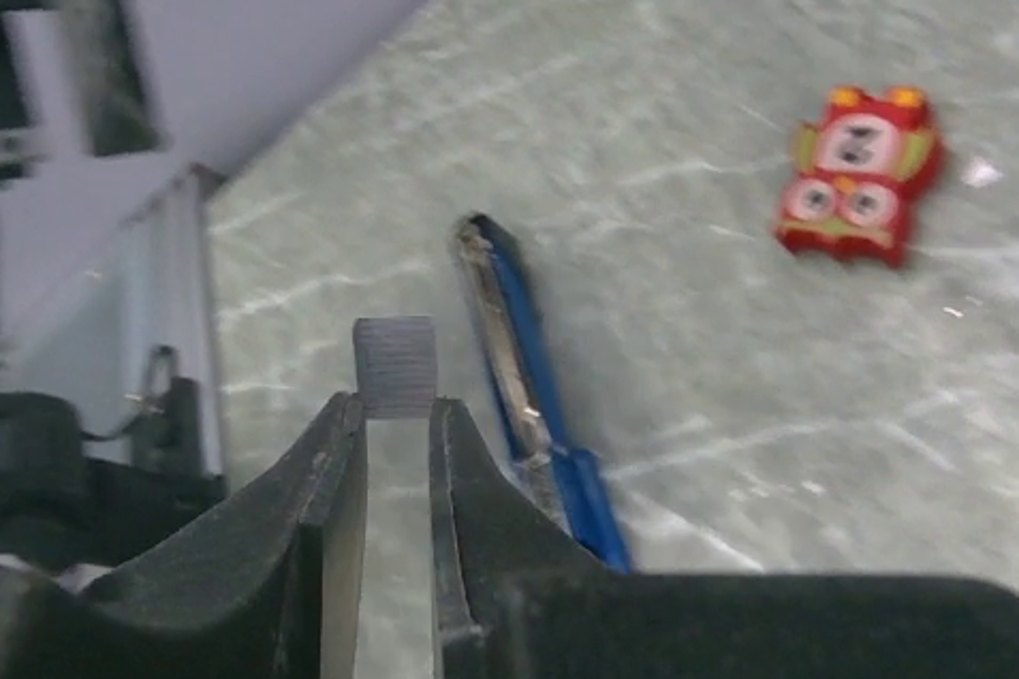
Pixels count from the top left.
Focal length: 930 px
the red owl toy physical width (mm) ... 52
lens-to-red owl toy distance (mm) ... 365
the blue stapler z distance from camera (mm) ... 400
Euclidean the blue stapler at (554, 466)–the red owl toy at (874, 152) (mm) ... 182
